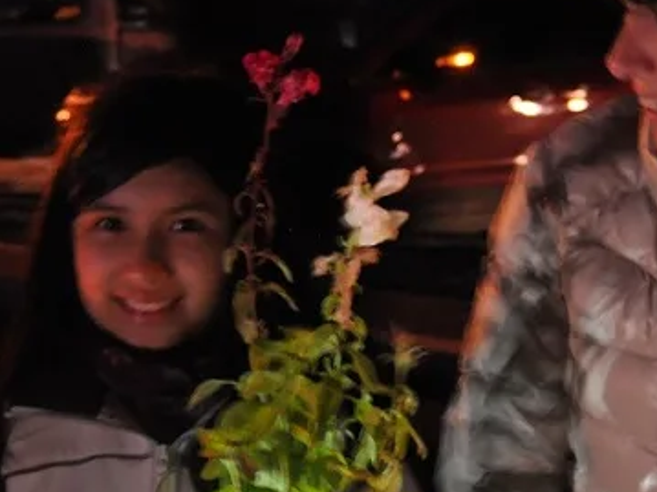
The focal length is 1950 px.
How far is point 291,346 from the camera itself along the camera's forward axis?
2239 millimetres

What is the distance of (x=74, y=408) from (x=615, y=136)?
2.65 feet

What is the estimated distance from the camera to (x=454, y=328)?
9.06 meters

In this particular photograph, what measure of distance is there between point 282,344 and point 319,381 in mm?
60

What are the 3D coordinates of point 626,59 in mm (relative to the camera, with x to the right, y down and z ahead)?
(366, -229, 2396)

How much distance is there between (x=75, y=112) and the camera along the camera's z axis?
2819 millimetres

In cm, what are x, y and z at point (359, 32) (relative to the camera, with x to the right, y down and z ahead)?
(16, -110, 1007)

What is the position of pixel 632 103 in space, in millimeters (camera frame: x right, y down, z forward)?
(399, -188, 2569)

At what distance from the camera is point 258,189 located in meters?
2.47

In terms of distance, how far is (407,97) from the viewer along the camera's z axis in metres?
10.7

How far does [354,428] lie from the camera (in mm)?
2387

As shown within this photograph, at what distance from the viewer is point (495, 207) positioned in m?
11.2

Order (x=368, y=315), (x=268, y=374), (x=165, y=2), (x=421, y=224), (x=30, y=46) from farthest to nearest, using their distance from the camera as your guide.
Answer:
(x=30, y=46) > (x=421, y=224) > (x=165, y=2) > (x=368, y=315) > (x=268, y=374)

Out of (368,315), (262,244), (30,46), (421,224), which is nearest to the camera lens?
(262,244)

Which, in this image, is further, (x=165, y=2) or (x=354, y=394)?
(x=165, y=2)

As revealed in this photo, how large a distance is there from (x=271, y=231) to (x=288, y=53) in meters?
0.32

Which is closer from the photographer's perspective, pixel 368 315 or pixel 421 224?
pixel 368 315

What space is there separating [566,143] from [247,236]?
1.41 ft

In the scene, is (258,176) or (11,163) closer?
(258,176)

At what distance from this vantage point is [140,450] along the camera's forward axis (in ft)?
8.38

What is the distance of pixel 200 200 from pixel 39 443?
39cm

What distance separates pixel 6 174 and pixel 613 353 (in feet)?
50.2

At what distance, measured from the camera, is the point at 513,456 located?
248 cm
